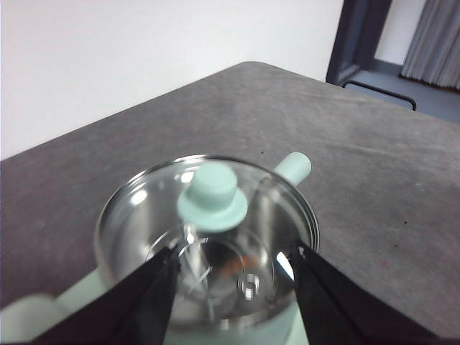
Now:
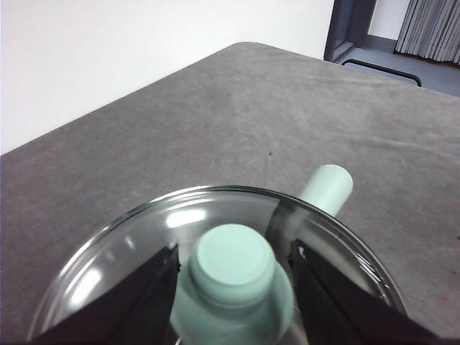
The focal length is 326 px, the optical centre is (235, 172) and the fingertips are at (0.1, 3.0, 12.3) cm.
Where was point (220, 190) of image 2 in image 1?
[215, 158]
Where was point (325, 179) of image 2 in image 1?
[290, 161]
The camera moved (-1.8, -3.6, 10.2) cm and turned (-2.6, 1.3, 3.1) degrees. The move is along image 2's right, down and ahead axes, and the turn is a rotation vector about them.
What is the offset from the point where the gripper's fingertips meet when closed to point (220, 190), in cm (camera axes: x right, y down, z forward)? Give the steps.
Match in image 1: (215, 158)
Lens distortion: small
With the camera's turn undone = (215, 158) rotated by (2.6, -1.3, -3.1) degrees = (206, 144)
Disparity in y = 144 − 190 = -46 px
Pixels from centre = 144 − 172 = -28 px
Depth = (focal length × move down − pixels from centre × move ahead) ÷ disparity = (326 × (-3.6) − (-28) × 10.2) ÷ (-46) = (-1173.6 − (-285.6)) ÷ (-46) = -888 ÷ (-46) = 19.3 cm
Right of the camera = (x − centre x) × depth ÷ focal length = (220 − 235) × 19.3 ÷ 326 = -0.9 cm
Down from the camera = (y − centre y) × depth ÷ focal length = (190 − 172) × 19.3 ÷ 326 = 1.1 cm
From the fingertips = (right, down, depth) − fingertips = (-0.9, 1.1, 19.3) − (0.1, 3.0, 12.3) = (-1.0, -1.9, 7.0) cm
If I closed now, would that point be between the fingertips? no
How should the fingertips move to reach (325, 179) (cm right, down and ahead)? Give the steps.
Match in image 1: (290, 161)
Lens distortion: small
With the camera's turn undone = (290, 161) rotated by (2.6, -1.3, -3.1) degrees = (281, 143)
Disparity in x = 281 − 325 = -44 px
Pixels from centre = 281 − 235 = 46 px
Depth = (focal length × move right − pixels from centre × move ahead) ÷ disparity = (326 × (-1.8) − 46 × 10.2) ÷ (-44) = (-586.8 − 469.2) ÷ (-44) = -1056 ÷ (-44) = 24.0 cm
Right of the camera = (x − centre x) × depth ÷ focal length = (325 − 235) × 24.0 ÷ 326 = 6.6 cm
Down from the camera = (y − centre y) × depth ÷ focal length = (179 − 172) × 24.0 ÷ 326 = 0.5 cm
From the fingertips = (right, down, depth) − fingertips = (6.6, 0.5, 24.0) − (0.1, 3.0, 12.3) = (6.5, -2.5, 11.7) cm
If I closed now, would that point be between the fingertips? no
